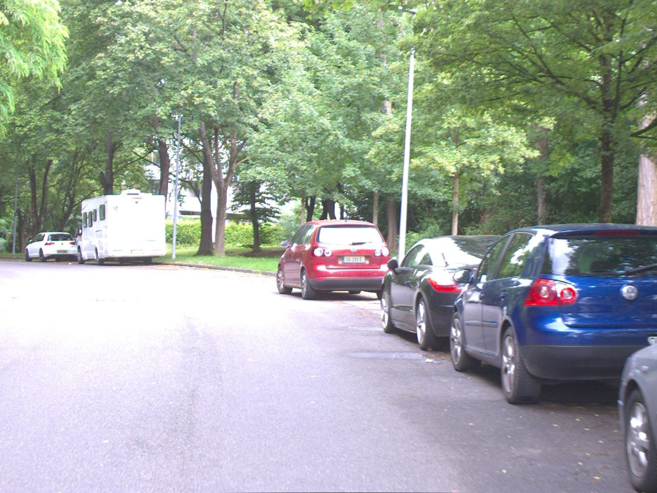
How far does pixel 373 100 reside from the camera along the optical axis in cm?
3898

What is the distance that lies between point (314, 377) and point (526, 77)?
1012 cm

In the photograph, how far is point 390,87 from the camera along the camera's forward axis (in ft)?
130

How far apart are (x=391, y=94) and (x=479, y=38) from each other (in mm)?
14231

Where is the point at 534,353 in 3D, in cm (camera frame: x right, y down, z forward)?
(165, 86, 1131)

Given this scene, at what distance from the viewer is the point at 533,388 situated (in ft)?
37.4

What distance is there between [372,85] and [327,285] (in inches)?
492

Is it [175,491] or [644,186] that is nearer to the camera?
[175,491]

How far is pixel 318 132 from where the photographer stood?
3990 cm

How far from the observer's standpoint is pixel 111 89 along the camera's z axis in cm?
5690

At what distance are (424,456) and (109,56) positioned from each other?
47160 millimetres

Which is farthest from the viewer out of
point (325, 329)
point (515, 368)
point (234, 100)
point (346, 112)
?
point (234, 100)

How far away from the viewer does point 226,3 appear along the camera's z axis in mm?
49657

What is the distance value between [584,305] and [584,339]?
272 mm

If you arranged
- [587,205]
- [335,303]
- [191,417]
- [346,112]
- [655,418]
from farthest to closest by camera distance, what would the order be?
[587,205] > [346,112] > [335,303] > [191,417] > [655,418]

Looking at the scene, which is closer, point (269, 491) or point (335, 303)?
point (269, 491)

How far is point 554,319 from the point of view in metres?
11.2

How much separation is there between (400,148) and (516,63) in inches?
442

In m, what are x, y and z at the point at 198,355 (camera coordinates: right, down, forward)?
(-1.49, 1.24, 16.09)

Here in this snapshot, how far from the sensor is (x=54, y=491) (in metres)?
8.03

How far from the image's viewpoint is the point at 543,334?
11250 millimetres

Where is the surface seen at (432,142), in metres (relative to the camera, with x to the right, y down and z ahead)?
(2.41, -2.39, 32.50)

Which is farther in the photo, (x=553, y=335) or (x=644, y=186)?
(x=644, y=186)
